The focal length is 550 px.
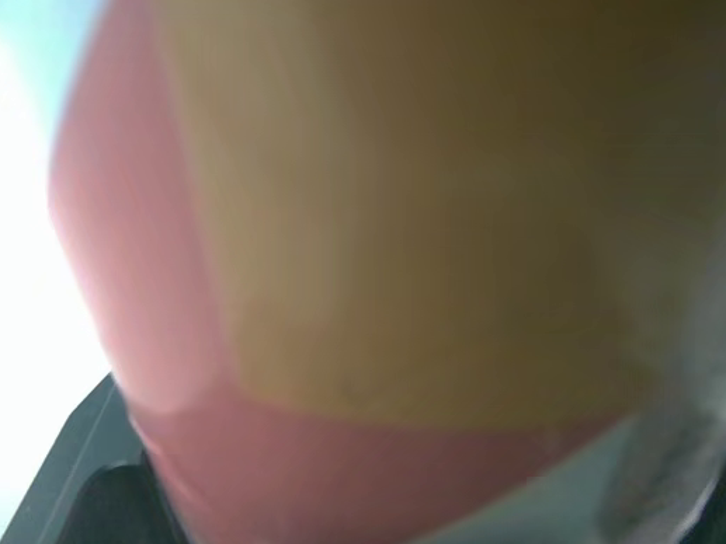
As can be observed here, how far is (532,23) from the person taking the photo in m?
0.04

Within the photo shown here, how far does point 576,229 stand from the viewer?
0.04 meters

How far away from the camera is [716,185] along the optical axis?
4.0 cm

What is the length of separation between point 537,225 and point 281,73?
0.86 inches

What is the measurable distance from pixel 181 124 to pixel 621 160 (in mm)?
35

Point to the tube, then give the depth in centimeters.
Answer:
(389, 262), 4.2 centimeters

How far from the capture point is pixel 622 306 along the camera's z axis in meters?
0.04

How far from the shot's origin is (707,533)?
0.06 m

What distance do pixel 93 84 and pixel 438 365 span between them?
0.04 m

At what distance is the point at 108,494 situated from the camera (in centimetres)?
6.0

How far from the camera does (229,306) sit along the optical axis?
49 millimetres

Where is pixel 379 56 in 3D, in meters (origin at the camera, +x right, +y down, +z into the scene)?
(0.001, -0.015, 0.038)

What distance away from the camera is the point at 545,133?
0.04 meters

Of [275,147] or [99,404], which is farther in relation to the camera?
[99,404]

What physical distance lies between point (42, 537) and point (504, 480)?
0.05 m

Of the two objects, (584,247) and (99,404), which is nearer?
(584,247)

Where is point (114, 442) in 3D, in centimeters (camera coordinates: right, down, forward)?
(-2.9, 2.0, 6.2)
